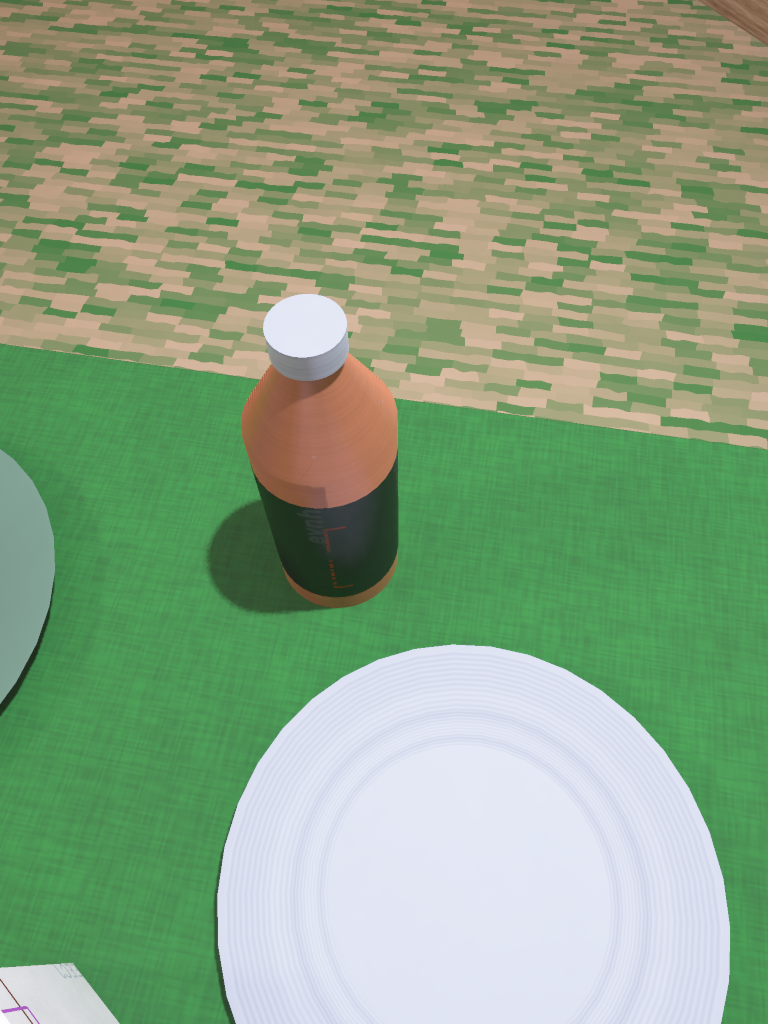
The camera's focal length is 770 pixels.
<question>is the bottle @ (324, 456) behind the plate @ (470, 858) depth-wise
Options: Yes | No</question>
<answer>No</answer>
<question>how far past the spot at pixel (669, 842) is the spot at pixel (644, 242), depth-wise
Options: 953mm | 1507mm</question>
<answer>1507mm</answer>
<question>Between the spot at pixel (634, 873) and the spot at pixel (660, 235), which is at greater depth?
Options: the spot at pixel (660, 235) | the spot at pixel (634, 873)</question>
<answer>the spot at pixel (660, 235)</answer>
<question>What's the distance to the spot at pixel (225, 150) from the camera position?
Options: 511mm | 2053mm | 1025mm</question>
<answer>2053mm</answer>
